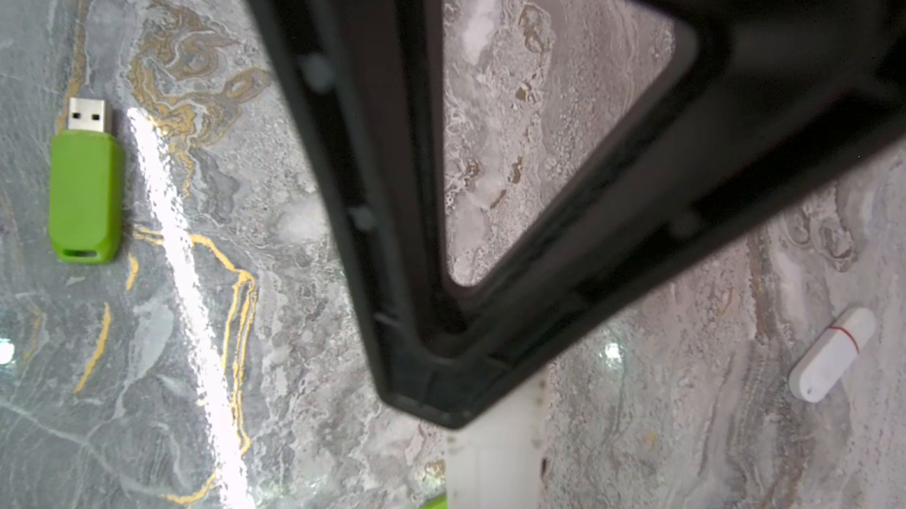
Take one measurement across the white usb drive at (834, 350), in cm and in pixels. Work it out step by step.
True size: about 6.0 cm
Opposite edges: (797, 396), (869, 310)
Size in pixels = sqrt((869 - 797)^2 + (396 - 310)^2) = 112 px
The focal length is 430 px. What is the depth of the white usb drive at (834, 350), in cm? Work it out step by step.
Distance = focal length * true size / size in pixels = 430 * 6.0 / 112 = 23.0 cm
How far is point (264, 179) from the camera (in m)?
0.173
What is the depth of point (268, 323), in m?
0.172
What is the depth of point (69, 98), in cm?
16.0
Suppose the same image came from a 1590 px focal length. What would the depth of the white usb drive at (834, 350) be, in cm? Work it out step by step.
Distance = focal length * true size / size in pixels = 1590 * 6.0 / 112 = 85.2 cm
